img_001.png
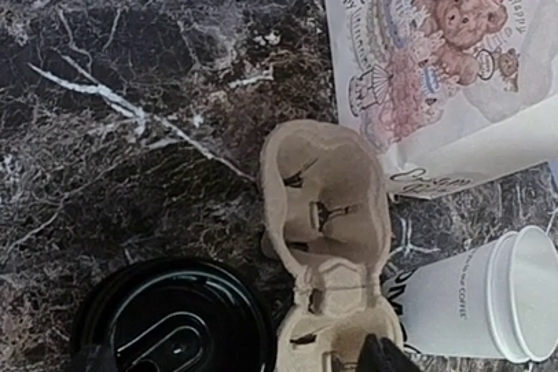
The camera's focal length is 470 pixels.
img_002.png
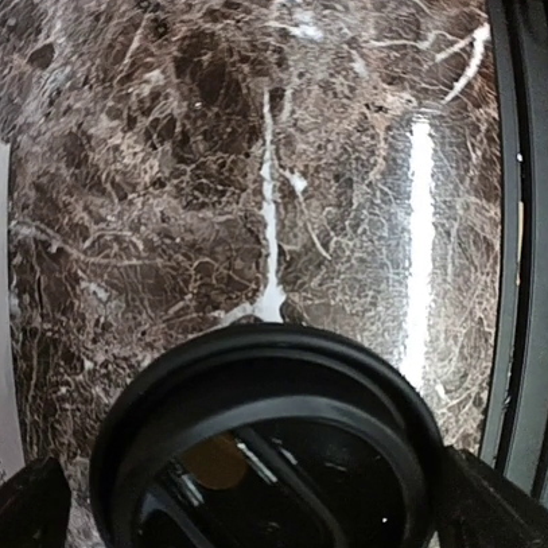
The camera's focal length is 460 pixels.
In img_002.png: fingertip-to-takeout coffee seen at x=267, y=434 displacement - right 3 mm, up 14 mm, forward 3 mm
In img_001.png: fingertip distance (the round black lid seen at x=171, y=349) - 124 mm
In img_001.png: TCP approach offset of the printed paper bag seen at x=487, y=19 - 203 mm
